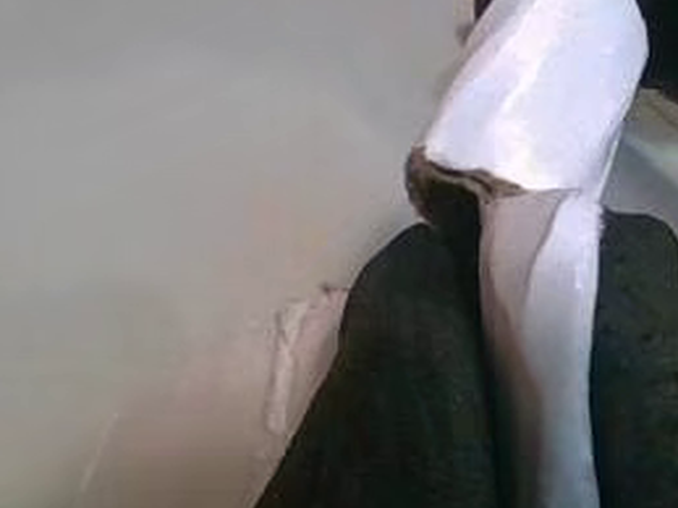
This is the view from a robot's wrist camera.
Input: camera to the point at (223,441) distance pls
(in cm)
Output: 15.3 centimetres.
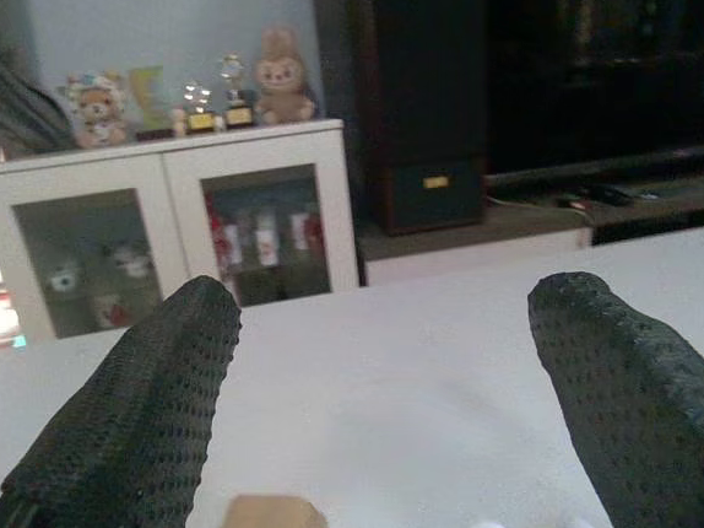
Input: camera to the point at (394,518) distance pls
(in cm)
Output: 26.5 centimetres.
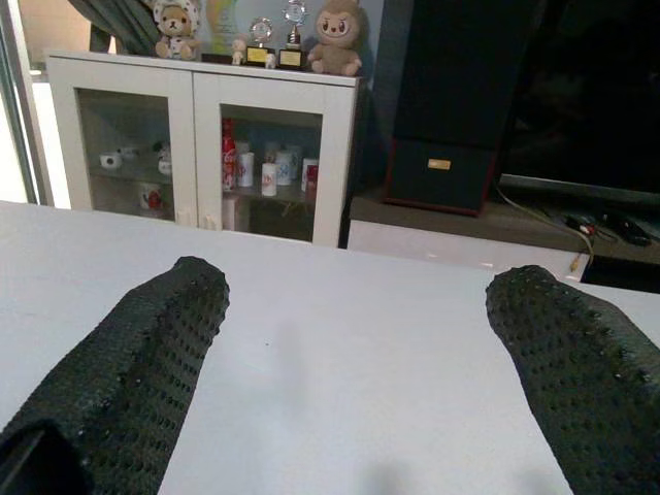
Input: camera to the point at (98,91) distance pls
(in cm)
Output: 95.0 centimetres.
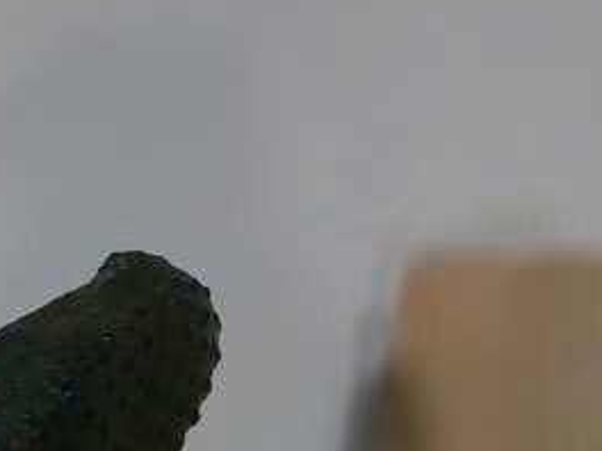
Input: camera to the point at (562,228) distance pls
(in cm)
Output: 17.7 centimetres.
